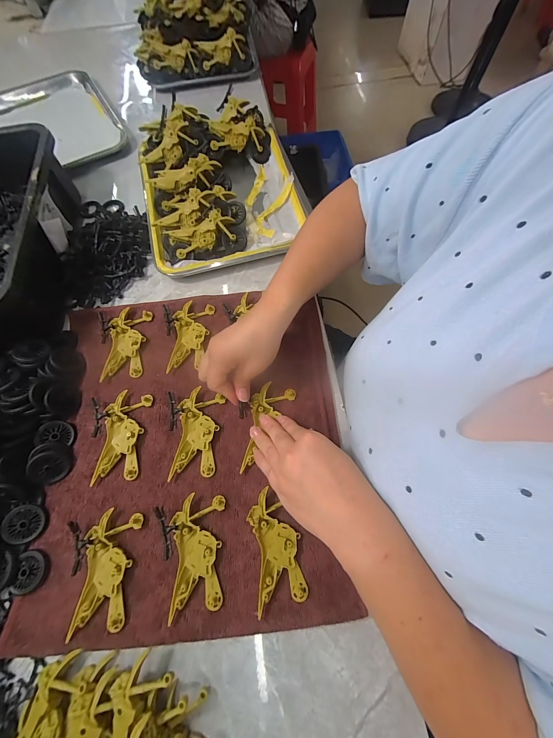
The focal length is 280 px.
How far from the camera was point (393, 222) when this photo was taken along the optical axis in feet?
0.976

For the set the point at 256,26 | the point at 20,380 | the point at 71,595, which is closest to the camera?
the point at 71,595

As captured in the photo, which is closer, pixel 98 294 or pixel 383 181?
pixel 383 181

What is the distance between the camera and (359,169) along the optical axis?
1.075ft

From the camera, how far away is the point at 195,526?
28.7cm

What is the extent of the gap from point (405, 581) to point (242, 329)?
24.8 centimetres

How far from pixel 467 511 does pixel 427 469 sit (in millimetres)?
32

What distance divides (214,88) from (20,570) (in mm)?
925

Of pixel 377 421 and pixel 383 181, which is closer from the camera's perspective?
pixel 377 421

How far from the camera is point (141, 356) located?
14.61 inches

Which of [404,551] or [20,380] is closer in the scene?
[404,551]

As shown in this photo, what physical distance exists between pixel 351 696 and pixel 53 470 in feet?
1.205

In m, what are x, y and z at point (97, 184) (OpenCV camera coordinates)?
(-0.346, -0.357, 0.535)

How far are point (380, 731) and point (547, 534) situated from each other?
246mm

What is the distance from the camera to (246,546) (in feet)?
0.932

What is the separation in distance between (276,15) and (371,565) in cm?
188.9

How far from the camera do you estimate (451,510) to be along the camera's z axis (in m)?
0.181

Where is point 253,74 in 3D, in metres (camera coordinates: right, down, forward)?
(-0.051, -0.659, 0.618)

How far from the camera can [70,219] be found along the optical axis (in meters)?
0.471

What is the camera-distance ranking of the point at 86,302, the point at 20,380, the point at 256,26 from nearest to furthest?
the point at 20,380, the point at 86,302, the point at 256,26

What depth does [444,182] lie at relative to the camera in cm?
23.1

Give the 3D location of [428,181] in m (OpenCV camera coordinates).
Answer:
(0.135, -0.166, 0.245)

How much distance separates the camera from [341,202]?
1.058 ft
